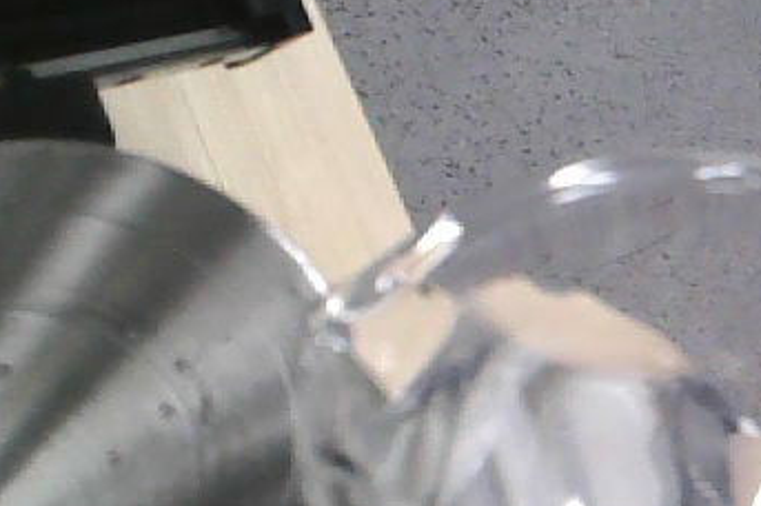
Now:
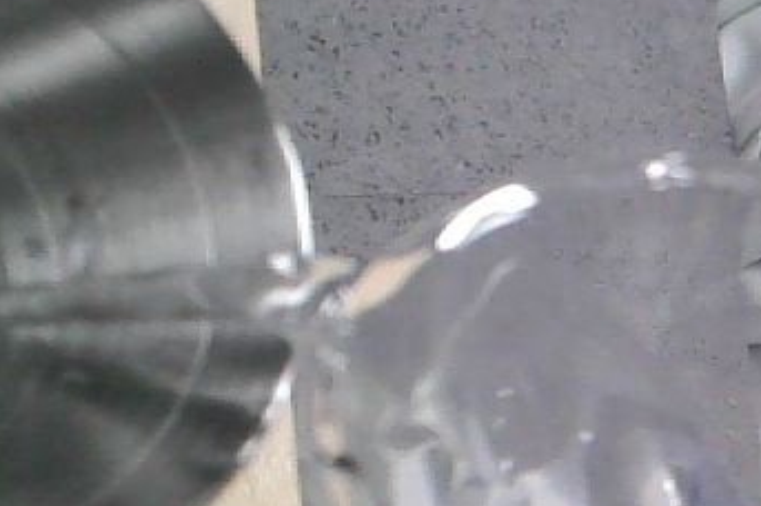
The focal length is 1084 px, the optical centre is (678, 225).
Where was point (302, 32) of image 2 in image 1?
[438, 164]
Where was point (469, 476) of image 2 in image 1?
moved
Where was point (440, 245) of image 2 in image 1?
moved
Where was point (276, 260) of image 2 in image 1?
moved
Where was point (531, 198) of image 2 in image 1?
moved
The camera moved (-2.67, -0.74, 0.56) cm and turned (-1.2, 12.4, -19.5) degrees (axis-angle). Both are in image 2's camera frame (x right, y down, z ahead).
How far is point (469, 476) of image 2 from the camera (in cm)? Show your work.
Match in image 1: it moved, so can't triangulate
Depth ≈ 10.4 cm
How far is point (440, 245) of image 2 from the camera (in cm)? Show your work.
Match in image 1: it moved, so can't triangulate
Depth ≈ 13.1 cm
